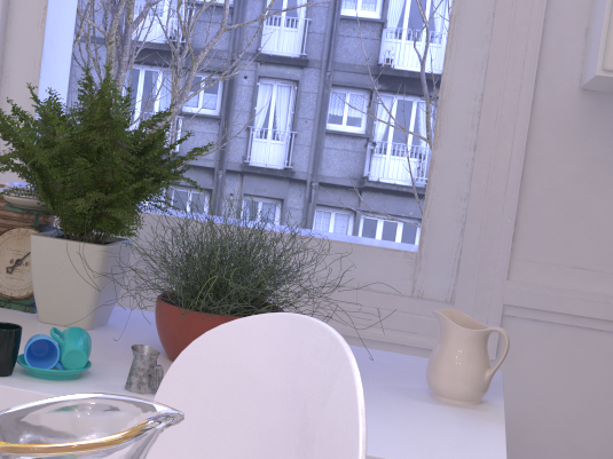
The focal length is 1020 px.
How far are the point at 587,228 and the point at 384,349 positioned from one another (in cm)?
55

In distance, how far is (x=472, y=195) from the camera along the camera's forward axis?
2.39m

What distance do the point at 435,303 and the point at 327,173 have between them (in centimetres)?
345

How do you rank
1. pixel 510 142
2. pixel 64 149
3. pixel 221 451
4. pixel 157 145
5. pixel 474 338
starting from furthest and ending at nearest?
pixel 510 142 → pixel 157 145 → pixel 64 149 → pixel 474 338 → pixel 221 451

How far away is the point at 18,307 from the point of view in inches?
82.3

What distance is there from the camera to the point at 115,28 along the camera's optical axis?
4074 mm

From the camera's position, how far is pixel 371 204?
580 cm

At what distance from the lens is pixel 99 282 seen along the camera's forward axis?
1.95 m

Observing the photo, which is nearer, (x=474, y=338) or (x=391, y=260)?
(x=474, y=338)

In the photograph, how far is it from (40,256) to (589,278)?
1228 millimetres

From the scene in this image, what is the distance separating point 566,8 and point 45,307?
1.33 metres

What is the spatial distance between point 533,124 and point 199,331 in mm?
1018

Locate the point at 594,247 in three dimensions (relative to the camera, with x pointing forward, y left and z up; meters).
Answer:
(2.35, -0.66, -0.04)

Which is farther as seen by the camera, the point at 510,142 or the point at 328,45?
the point at 328,45

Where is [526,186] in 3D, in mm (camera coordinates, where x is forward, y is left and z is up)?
(2366, -509, 101)

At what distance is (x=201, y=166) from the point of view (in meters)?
5.96

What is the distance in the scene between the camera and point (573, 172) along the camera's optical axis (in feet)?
7.69

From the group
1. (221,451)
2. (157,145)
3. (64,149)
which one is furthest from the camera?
(157,145)

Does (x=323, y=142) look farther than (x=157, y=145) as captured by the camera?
Yes

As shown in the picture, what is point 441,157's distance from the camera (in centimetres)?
243

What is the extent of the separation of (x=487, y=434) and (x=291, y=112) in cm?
435

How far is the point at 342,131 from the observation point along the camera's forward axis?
579 cm

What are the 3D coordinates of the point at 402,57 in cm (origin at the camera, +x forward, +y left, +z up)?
(571, -54, 97)
